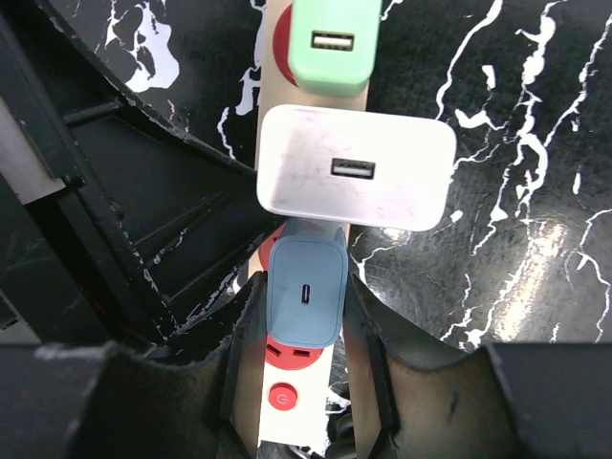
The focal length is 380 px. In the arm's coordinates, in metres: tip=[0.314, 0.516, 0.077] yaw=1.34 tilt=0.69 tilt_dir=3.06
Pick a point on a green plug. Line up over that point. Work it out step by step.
Green plug: pixel (335, 32)
Where the gripper would land: (305, 282)
Gap right in the picture ≈ 0.013 m
Gap up in the picture ≈ 0.083 m
Picture right, in the arm's axes = (cos(yaw), sin(yaw)) = (cos(1.34), sin(1.34)) = (0.229, 0.973)
Picture up, in the arm's axes = (-sin(yaw), cos(yaw)) = (-0.973, 0.229)
Move = gap right * picture right + gap up * picture up = 0.013 * (0.229, 0.973) + 0.083 * (-0.973, 0.229) = (-0.078, 0.032) m
Goal = tip + move = (0.314, 0.516) + (-0.078, 0.032) = (0.236, 0.548) m
Distance to move = sqrt((-0.078)^2 + 0.032^2) = 0.084 m
Lined up before moving (within 0.02 m)? 0.084 >= 0.02, so no
